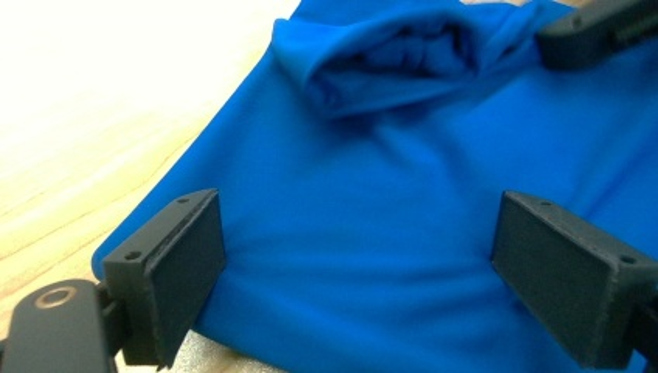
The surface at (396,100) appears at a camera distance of 10.9 cm.
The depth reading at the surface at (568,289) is 6.5 cm.
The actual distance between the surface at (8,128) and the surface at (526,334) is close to 18.9 cm.
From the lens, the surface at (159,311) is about 6.1 cm away.
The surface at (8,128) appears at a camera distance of 13.1 cm.
